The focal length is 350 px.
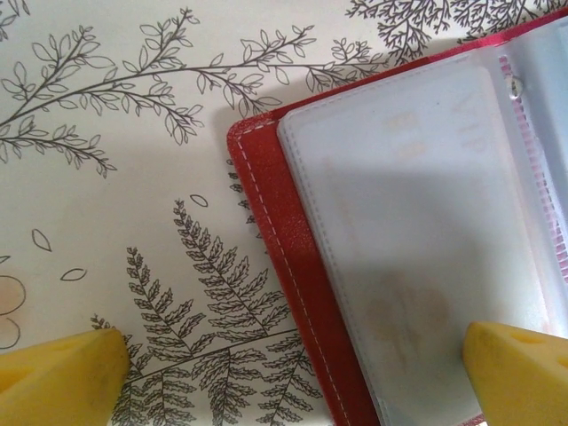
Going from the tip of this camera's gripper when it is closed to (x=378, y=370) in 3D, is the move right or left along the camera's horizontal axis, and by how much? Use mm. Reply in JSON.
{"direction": "right", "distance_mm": 23}

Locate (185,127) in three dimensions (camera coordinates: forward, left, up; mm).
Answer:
(93, 27, 23)

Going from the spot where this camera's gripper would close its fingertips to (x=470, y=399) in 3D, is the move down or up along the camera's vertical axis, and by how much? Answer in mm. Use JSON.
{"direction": "down", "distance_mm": 19}

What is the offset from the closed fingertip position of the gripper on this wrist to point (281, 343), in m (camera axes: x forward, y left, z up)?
(0.004, 0.003, -0.003)

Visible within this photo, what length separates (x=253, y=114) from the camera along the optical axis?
3.71 inches

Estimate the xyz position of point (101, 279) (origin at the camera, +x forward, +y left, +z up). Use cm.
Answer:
(9.3, 5.0, -1.8)

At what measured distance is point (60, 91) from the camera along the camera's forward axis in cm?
9.0

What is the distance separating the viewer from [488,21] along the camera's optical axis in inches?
3.88

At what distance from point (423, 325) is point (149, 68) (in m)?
0.101

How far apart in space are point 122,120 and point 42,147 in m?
0.022

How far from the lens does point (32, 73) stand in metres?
0.089

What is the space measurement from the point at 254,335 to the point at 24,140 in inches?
3.16

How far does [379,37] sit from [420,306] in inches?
2.96

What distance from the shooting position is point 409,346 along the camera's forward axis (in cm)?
9.4

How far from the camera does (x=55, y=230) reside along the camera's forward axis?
0.091 meters

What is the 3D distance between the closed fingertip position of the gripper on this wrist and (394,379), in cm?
3.0

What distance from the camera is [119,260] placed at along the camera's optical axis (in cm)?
9.3

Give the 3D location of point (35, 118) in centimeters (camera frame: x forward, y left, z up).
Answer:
(8.9, 6.6, 2.5)

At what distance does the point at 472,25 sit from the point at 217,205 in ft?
0.292

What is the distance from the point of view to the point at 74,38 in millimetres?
89

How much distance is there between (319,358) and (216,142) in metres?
0.065

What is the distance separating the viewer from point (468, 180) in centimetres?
9.3
